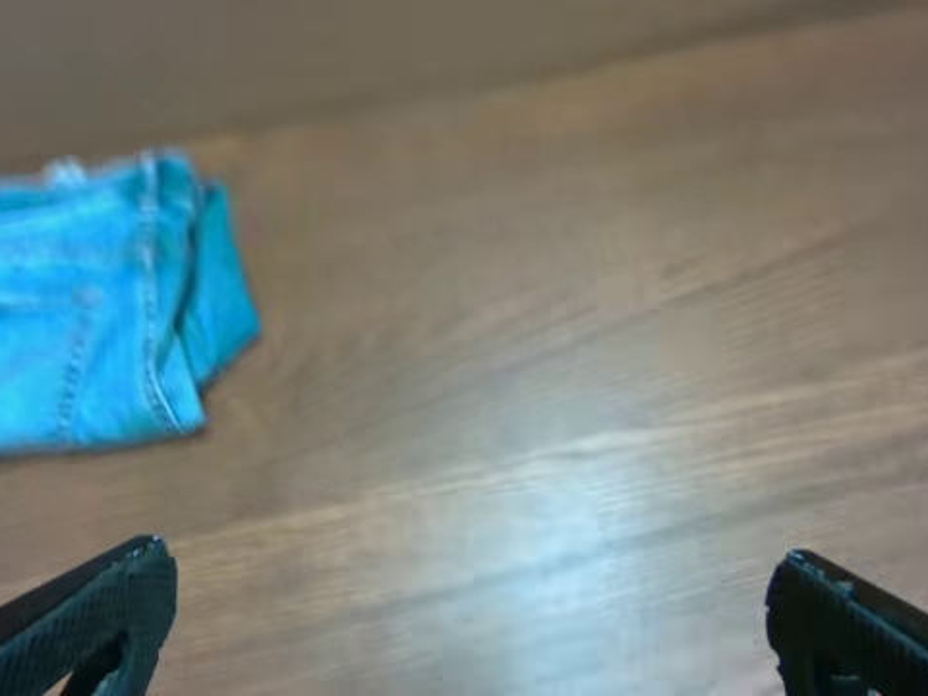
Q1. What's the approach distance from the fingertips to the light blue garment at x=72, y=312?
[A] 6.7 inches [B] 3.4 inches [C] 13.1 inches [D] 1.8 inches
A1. [C] 13.1 inches

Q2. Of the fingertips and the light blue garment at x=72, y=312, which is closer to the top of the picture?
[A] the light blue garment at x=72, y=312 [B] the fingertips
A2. [A] the light blue garment at x=72, y=312

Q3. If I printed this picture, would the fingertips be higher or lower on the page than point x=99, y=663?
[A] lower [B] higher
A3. [B] higher

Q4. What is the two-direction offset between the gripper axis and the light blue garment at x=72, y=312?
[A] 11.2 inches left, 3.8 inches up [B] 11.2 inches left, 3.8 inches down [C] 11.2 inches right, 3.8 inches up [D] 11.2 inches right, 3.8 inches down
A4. [B] 11.2 inches left, 3.8 inches down

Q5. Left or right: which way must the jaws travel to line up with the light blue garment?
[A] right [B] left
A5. [B] left

